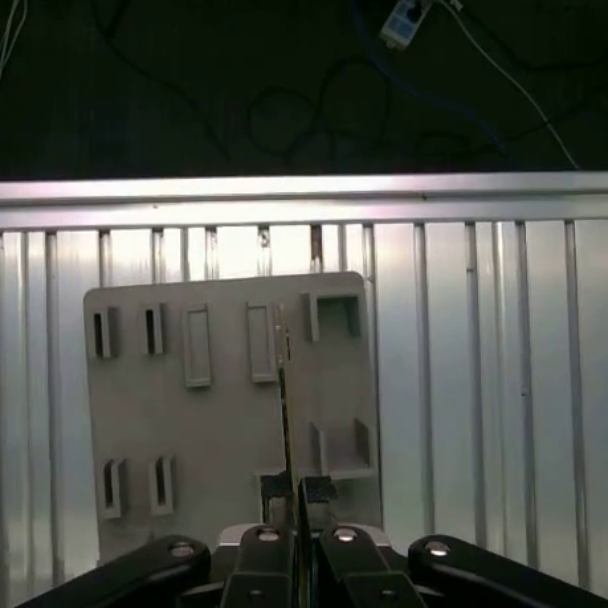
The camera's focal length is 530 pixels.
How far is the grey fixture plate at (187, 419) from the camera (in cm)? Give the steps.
Physical size ≈ 21.0 cm
Edge pixels: (92, 425), (376, 405)
Size in the image = √((376 - 92)² + (425 - 405)²) = 285 px
Depth = focal length · physical size / size in the image = 530 · 21.0 / 285 = 39.1 cm
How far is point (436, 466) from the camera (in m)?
0.40
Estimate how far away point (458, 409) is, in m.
0.40
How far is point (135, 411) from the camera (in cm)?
38.3
